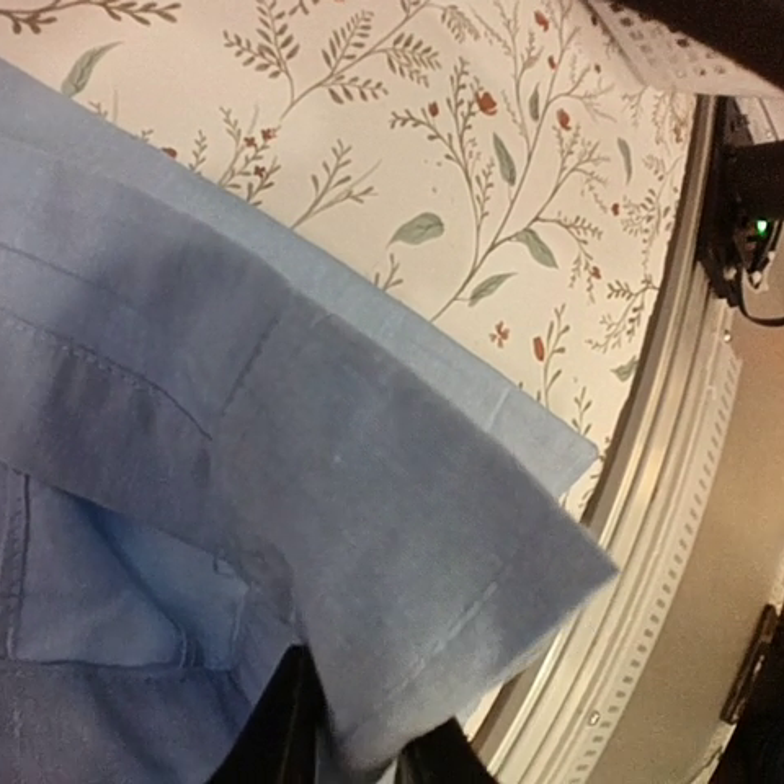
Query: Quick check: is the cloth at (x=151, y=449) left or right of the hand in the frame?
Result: left
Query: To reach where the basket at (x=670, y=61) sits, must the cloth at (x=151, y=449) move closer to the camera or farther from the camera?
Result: farther
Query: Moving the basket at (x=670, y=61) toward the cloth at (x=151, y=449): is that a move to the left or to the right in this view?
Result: left
